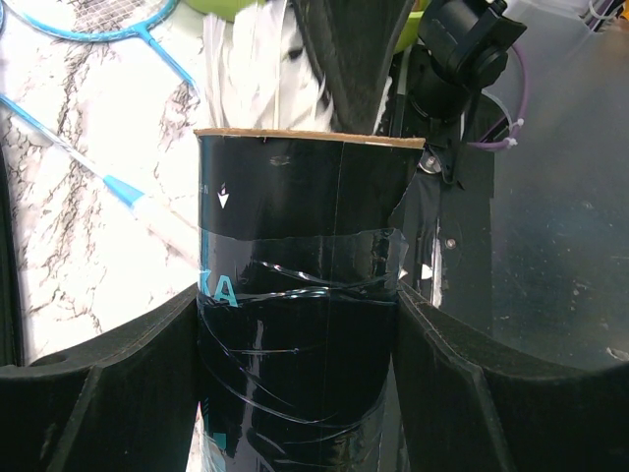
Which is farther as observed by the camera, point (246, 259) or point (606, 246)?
point (606, 246)

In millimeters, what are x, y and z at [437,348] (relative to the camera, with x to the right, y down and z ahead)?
(27, 24, 84)

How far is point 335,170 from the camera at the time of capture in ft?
0.30

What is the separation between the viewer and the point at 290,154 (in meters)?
0.09

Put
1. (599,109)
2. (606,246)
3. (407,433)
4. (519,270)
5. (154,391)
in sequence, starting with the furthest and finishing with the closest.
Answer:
1. (599,109)
2. (606,246)
3. (519,270)
4. (407,433)
5. (154,391)

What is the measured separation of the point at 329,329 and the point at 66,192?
36.2 centimetres

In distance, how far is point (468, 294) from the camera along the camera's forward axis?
0.38m

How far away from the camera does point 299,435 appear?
4.13 inches

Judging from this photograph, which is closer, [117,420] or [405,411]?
[117,420]

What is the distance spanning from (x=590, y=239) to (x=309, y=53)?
461 mm

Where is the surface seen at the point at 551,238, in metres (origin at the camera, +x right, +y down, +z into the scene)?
(0.262, -0.002, 0.426)

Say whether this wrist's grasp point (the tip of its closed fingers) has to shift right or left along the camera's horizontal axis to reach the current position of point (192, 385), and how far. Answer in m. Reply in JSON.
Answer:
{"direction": "left", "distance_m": 0.032}

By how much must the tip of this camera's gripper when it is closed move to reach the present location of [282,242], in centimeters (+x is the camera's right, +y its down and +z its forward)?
(-0.2, -1.8, -5.4)

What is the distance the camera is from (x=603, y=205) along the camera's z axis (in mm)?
458

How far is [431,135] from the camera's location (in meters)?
0.45

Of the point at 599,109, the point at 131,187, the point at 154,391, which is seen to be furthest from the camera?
the point at 599,109

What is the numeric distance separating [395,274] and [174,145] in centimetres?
35.2

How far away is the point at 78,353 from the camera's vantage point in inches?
3.12

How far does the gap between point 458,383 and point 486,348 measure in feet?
0.06

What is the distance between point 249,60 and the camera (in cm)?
10.3

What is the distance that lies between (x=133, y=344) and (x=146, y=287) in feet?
0.91

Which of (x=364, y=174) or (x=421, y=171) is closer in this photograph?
(x=364, y=174)

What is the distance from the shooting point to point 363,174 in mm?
94

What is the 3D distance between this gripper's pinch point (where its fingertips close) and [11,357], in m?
0.27

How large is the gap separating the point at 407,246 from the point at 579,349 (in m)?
0.20

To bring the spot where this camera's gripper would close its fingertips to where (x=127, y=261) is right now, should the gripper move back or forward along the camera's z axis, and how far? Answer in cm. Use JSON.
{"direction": "forward", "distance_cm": 19.6}

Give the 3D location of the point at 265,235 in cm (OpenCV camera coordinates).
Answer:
(-1.3, -0.1, 9.5)
